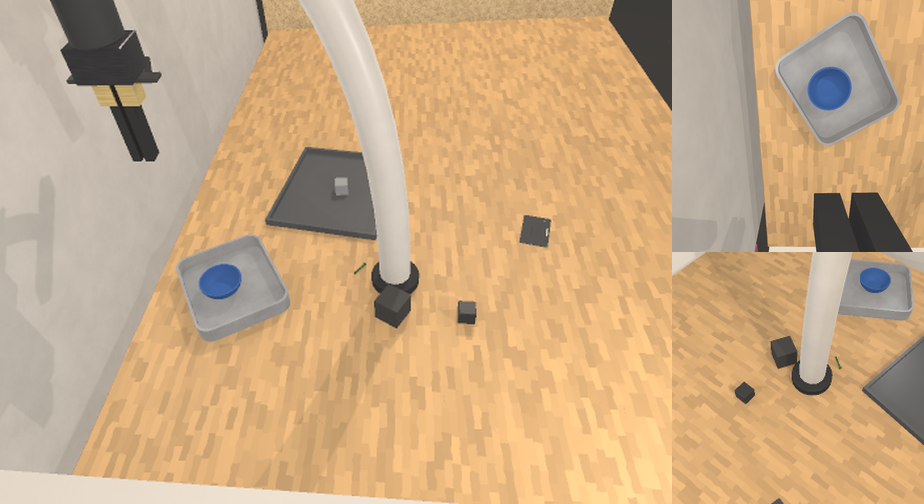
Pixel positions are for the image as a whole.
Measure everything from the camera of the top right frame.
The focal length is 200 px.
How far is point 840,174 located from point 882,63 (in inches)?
10.30

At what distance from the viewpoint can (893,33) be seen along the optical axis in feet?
1.239

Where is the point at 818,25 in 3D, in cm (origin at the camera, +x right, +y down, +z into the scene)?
(3.7, -18.5, 37.0)

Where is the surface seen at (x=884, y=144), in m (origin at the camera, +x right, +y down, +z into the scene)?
(0.193, 0.041, 0.458)

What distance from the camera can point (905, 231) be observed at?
0.551 meters

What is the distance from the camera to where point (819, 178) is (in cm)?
48.9

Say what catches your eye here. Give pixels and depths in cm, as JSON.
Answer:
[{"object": "tray", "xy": [861, 68], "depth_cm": 39.6}, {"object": "bowl", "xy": [829, 88], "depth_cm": 40.4}]

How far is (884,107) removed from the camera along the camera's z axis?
0.424m

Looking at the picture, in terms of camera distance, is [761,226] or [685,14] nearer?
[685,14]

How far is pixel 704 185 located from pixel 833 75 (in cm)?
29.2

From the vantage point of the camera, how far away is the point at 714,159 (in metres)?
0.291

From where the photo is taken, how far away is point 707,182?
26.5cm

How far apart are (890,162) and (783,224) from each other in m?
0.318

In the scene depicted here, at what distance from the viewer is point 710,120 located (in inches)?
10.84

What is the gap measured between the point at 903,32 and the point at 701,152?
397 mm

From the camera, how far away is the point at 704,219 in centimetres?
25.6
